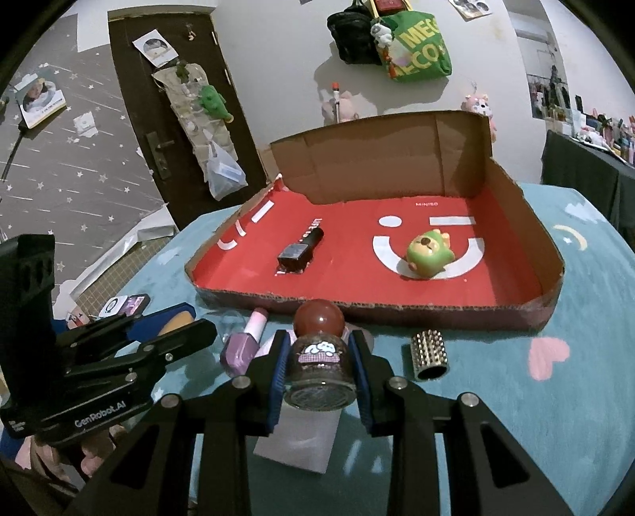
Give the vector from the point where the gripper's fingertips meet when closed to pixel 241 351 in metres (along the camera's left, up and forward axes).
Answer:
(0.063, -0.025, 0.054)

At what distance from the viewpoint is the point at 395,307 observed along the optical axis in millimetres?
157

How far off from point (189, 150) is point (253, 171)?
1.734 ft

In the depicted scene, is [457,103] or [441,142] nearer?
[441,142]

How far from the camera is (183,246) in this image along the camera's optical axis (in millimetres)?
501

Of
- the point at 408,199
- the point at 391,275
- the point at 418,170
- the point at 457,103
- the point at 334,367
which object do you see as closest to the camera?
the point at 334,367

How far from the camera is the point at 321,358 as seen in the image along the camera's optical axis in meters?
0.093

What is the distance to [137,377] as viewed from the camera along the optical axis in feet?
0.278

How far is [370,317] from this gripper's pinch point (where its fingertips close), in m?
0.067

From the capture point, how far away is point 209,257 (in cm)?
28.5

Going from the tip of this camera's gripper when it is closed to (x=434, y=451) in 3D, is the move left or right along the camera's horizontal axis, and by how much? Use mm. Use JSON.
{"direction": "right", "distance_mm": 29}

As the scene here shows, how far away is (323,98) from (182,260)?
1227 millimetres

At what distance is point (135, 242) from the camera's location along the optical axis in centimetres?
80.1

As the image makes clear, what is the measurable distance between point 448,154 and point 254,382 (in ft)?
1.211

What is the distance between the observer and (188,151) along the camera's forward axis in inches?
40.64

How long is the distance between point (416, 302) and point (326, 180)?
0.280 m

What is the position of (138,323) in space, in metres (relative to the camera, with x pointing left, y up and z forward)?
(0.134, -0.036, 0.143)

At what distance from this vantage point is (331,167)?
378 millimetres

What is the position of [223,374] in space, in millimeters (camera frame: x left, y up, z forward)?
(88, -91, 201)

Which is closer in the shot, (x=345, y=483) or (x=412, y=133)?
(x=345, y=483)

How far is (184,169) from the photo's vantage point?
1.033m

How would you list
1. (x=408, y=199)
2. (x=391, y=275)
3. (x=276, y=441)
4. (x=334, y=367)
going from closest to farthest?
(x=334, y=367), (x=276, y=441), (x=391, y=275), (x=408, y=199)

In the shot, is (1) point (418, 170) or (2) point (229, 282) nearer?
(2) point (229, 282)

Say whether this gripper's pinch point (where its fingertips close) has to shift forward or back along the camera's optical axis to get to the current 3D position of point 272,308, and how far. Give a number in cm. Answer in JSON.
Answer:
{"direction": "forward", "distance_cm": 9.8}

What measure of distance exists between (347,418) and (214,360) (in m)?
0.143

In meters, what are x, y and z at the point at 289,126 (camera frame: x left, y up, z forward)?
(0.178, 0.934, 1.317)

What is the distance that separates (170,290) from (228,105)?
142.7 centimetres
